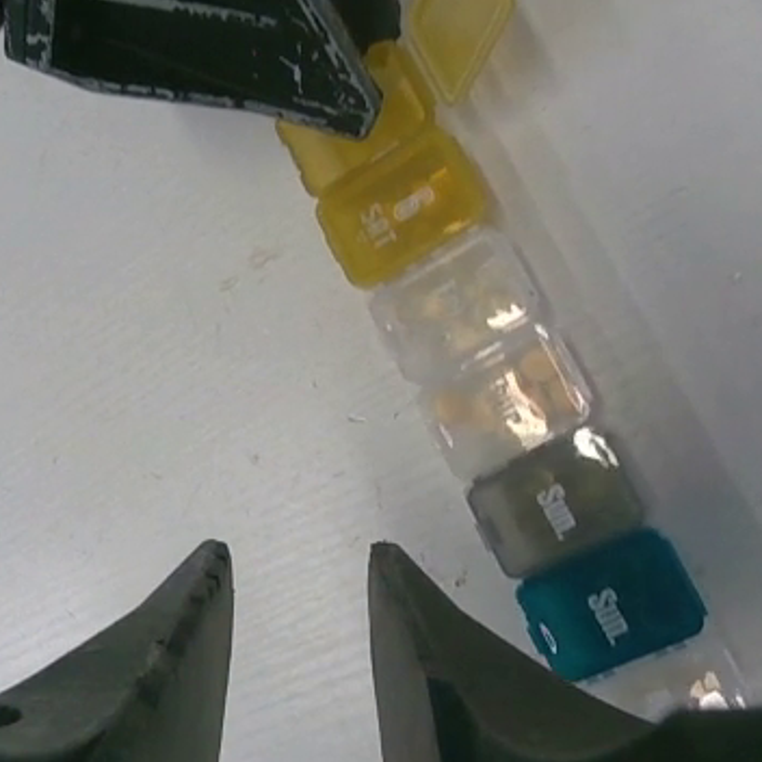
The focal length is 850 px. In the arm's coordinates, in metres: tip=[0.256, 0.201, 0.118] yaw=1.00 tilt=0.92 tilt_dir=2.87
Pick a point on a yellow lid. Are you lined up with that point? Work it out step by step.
Yellow lid: at (462, 1)
Where the gripper would land if lowered straight down: (427, 517)
Error right in the picture ≈ 0.016 m
Error up in the picture ≈ 0.129 m
Picture right, in the arm's axes = (cos(yaw), sin(yaw)) = (cos(1.00), sin(1.00)) = (0.540, 0.841)
Picture up, in the arm's axes = (-sin(yaw), cos(yaw)) = (-0.841, 0.540)
Move = error right × picture right + error up × picture up = 0.016 × (0.540, 0.841) + 0.129 × (-0.841, 0.540) = (-0.100, 0.083) m
Goal = tip + move = (0.256, 0.201) + (-0.100, 0.083) = (0.156, 0.284) m
Length of the move = √((-0.100)² + 0.083²) = 0.130 m
Lined up (within 0.02 m)? 0.130 ≥ 0.02, so no
